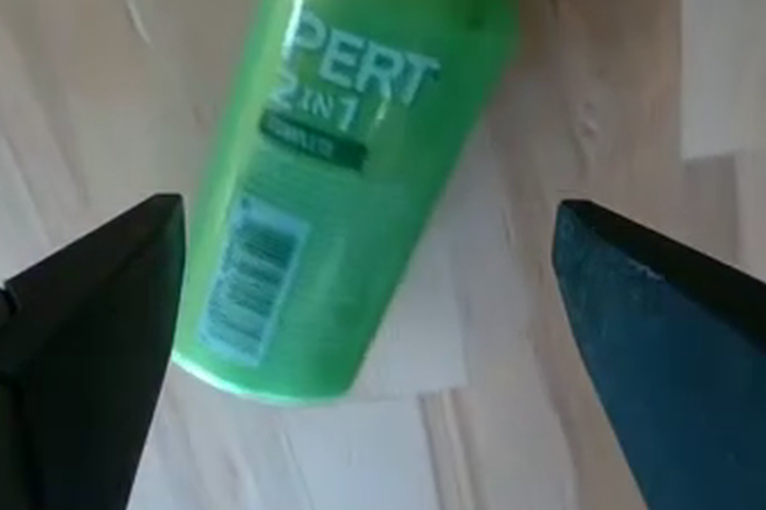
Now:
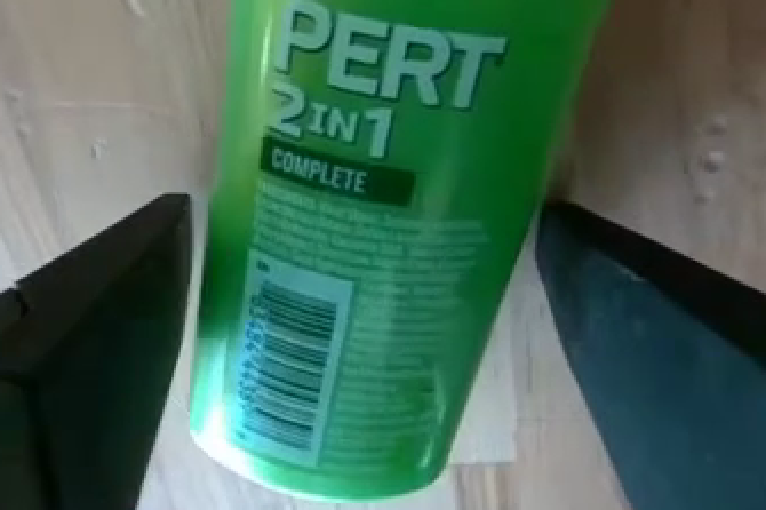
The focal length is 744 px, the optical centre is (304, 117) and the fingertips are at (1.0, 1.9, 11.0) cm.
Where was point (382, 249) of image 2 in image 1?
[336, 199]
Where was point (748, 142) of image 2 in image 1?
[615, 115]
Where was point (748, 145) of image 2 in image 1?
[615, 117]
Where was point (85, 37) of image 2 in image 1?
[105, 58]
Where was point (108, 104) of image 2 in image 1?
[124, 105]
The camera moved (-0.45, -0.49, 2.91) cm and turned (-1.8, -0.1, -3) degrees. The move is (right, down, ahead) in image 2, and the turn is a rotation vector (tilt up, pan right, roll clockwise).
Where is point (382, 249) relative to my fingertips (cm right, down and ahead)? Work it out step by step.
Match in image 1: (336, 199)
Lens distortion: small
Without the rotation = (336, 199) rotated by (1.8, 0.1, 3) degrees = (333, 177)
Shift in y = 177 - 249 = -72 px
Pixels from centre = 177 - 117 = 60 px
Depth = (focal length * move down - pixels from centre * move ahead) / shift = (744 * (-0.49) - 60 * 2.91) / (-72) = (-364.56 - 174.6) / (-72) = -539.16 / (-72) = 7.5 cm
Right of the camera = (x - centre x) * depth / focal length = (382 - 304) * 7.5 / 744 = 0.8 cm
Down from the camera = (y - centre y) * depth / focal length = (249 - 117) * 7.5 / 744 = 1.3 cm
Offset = (right, down, depth) - fingertips = (0.8, 1.3, 7.5) - (1.0, 1.9, 11.0) = (-0.2, -0.6, -3.5) cm
Would closing now pinch that exact spot? maybe
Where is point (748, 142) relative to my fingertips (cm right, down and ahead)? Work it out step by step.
Match in image 1: (615, 115)
Lens distortion: small
Without the rotation = (615, 115) rotated by (1.8, 0.1, 3) degrees = (617, 108)
Shift in x = 617 - 748 = -131 px
Pixels from centre = 617 - 304 = 313 px
Depth = (focal length * move right - pixels from centre * move ahead) / shift = (744 * (-0.45) - 313 * 2.91) / (-131) = (-334.8 - 910.83) / (-131) = -1245.63 / (-131) = 9.5 cm
Right of the camera = (x - centre x) * depth / focal length = (748 - 304) * 9.5 / 744 = 5.7 cm
Down from the camera = (y - centre y) * depth / focal length = (142 - 117) * 9.5 / 744 = 0.3 cm
Offset = (right, down, depth) - fingertips = (5.7, 0.3, 9.5) - (1.0, 1.9, 11.0) = (4.7, -1.6, -1.5) cm
Would closing now pinch that exact spot? no
